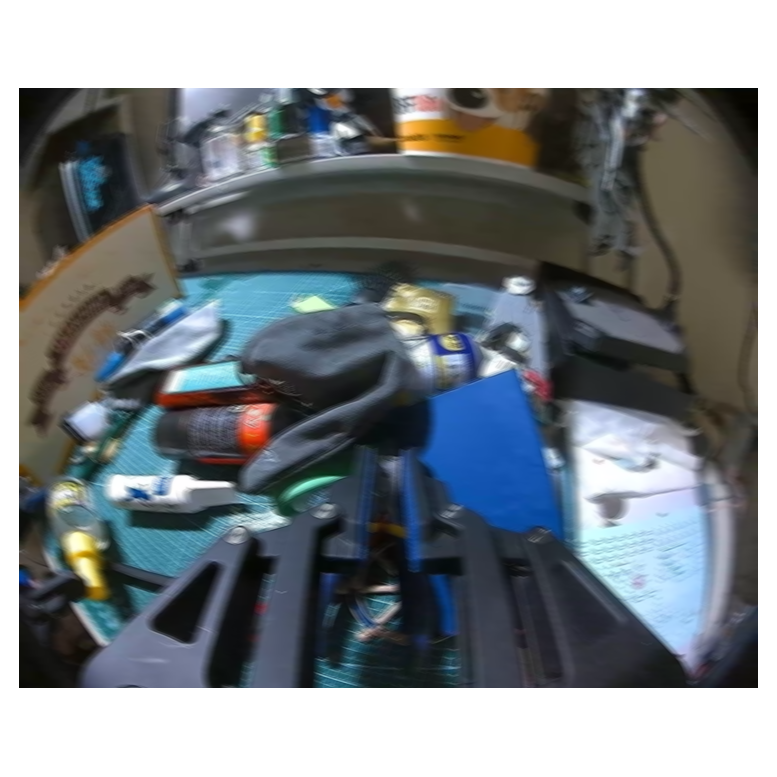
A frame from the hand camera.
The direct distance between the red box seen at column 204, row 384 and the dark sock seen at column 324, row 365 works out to 9 centimetres.
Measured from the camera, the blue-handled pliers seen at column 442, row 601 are 9 centimetres away.
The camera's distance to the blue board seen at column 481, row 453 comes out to 11 centimetres.
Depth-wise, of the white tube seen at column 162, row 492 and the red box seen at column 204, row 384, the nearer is the white tube.
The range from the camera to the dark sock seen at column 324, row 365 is 13 centimetres.
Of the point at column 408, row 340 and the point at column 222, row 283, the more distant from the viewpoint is the point at column 222, row 283.
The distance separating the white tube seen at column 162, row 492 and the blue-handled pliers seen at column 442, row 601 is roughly 16 centimetres.
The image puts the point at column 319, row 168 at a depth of 22 centimetres.
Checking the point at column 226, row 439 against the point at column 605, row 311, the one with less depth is the point at column 226, row 439.
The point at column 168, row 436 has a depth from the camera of 14 centimetres.
